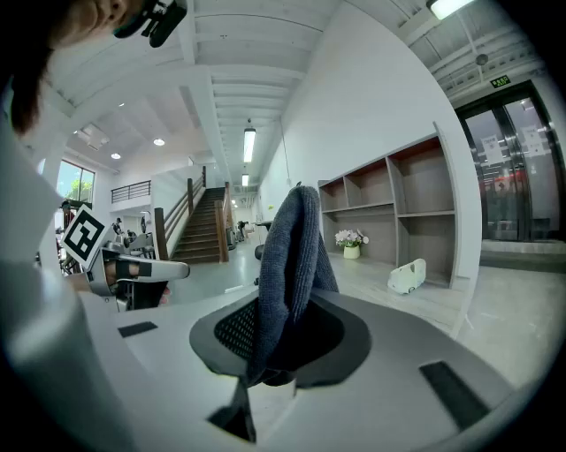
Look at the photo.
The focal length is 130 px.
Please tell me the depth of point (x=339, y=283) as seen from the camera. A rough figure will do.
I'd say 54 cm.
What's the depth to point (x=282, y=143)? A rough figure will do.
210 cm or so.
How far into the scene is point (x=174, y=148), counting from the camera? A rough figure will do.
275 cm or so.
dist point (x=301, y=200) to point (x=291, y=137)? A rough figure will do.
It comes to 206 cm.
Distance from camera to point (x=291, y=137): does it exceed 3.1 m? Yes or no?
No
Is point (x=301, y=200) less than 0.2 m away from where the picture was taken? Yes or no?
Yes
